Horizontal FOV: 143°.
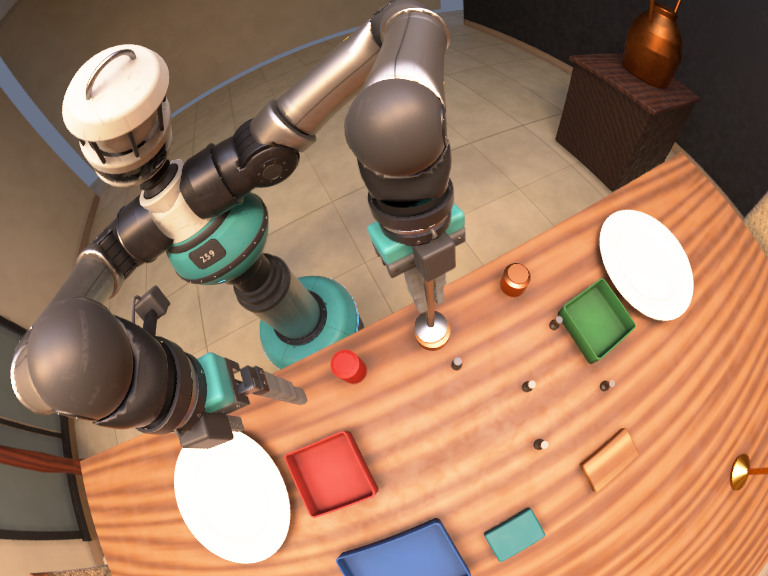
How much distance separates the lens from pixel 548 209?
147.9 cm

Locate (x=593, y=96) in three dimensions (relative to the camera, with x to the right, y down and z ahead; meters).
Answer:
(1.167, -1.067, 1.201)

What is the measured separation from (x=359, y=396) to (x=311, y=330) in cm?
49.5

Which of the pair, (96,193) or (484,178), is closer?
(484,178)

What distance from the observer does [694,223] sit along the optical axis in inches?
19.28

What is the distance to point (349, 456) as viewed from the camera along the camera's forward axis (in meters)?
0.42

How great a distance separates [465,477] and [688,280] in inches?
23.73

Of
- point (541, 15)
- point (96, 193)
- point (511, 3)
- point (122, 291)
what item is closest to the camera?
point (122, 291)

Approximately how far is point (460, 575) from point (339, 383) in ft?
1.24

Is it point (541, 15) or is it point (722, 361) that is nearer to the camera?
point (722, 361)

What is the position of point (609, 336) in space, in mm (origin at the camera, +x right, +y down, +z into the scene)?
(394, 85, 433)

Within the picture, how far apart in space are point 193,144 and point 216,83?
1.61 metres

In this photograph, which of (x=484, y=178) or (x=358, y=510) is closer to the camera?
(x=358, y=510)

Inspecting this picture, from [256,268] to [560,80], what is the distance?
3.07m

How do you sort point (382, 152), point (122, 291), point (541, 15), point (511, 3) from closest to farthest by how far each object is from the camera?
point (382, 152) → point (122, 291) → point (541, 15) → point (511, 3)

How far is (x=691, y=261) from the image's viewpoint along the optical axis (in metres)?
0.45

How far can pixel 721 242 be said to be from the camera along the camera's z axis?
0.45 meters

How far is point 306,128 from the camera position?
0.40m

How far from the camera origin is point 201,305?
1554 mm

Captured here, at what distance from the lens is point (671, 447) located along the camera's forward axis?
1.052 ft

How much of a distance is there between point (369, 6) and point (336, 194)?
3749mm

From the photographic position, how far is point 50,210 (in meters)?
1.70

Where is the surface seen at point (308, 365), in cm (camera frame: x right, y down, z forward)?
(-12.9, 13.2, 50.3)
